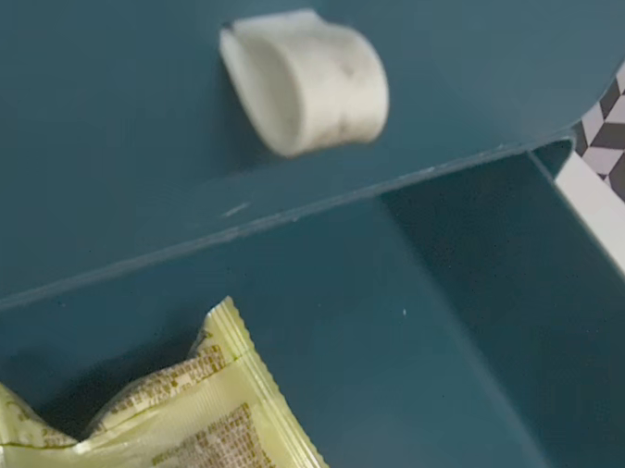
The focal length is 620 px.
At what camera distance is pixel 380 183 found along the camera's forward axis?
0.144 meters

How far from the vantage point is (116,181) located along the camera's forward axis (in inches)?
3.99

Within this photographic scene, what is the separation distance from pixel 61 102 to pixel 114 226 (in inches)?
0.94

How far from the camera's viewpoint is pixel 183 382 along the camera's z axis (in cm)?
18.2

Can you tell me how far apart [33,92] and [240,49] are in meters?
0.029

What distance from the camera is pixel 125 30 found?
8.8 cm

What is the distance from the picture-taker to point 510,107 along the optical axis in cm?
15.0

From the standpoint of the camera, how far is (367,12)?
0.109 metres

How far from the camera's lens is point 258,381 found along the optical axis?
0.185 metres

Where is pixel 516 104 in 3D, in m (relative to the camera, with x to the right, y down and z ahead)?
(0.043, -0.024, 0.150)

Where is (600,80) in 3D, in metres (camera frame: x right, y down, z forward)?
(0.064, -0.030, 0.161)

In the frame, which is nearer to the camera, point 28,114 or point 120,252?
point 28,114

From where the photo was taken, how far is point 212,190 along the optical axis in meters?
0.114

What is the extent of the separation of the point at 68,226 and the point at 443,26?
7.2 centimetres

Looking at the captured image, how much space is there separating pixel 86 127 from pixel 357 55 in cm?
4.0

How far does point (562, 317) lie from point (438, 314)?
0.161 feet

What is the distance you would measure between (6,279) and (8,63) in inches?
1.43

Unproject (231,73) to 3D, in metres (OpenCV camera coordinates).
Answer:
(-0.013, -0.021, 0.099)

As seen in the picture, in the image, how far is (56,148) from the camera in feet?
0.302
